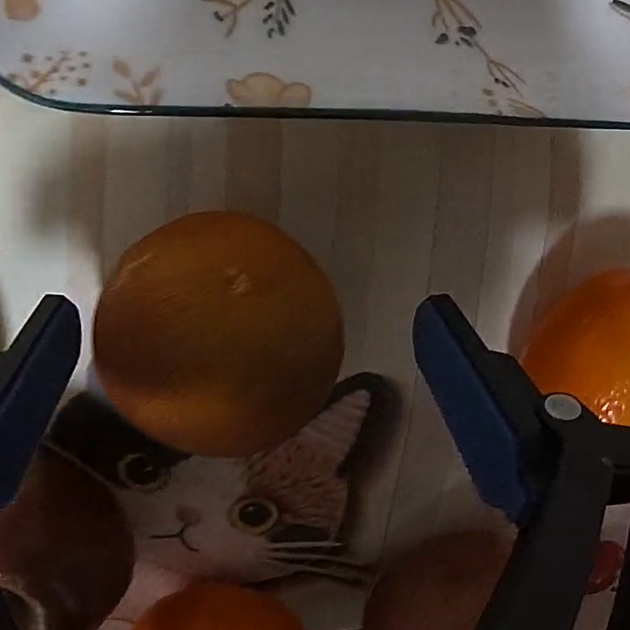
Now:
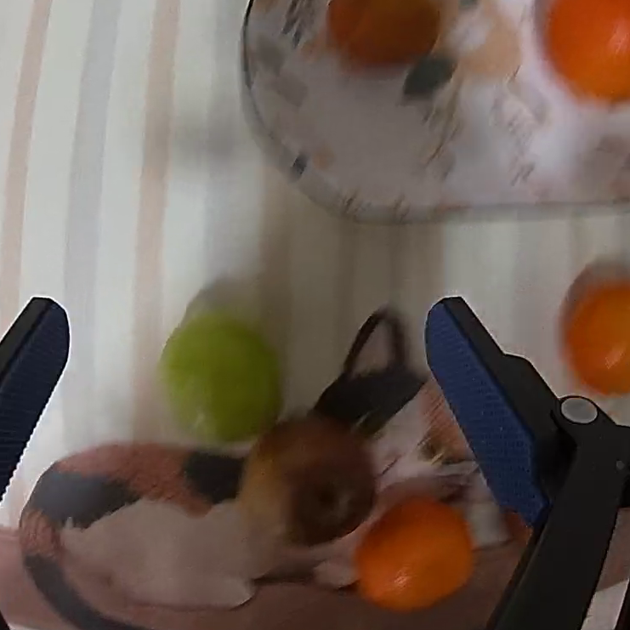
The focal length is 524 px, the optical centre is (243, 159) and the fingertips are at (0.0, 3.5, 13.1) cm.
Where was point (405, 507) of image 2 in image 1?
[202, 591]
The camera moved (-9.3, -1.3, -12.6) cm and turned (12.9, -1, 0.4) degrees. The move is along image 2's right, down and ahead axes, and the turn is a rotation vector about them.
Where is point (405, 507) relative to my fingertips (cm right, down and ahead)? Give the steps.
Same point in image 1: (202, 591)
Lens distortion: too large to triangulate
Depth ≈ 21.4 cm
Right of the camera ≈ 8.3 cm
Down from the camera ≈ 17.8 cm
Offset = (right, down, depth) - fingertips = (8.3, 17.8, 21.4) - (0.0, 3.5, 13.1) = (8.3, 14.3, 8.3) cm
Is that point where the fingertips would close? no
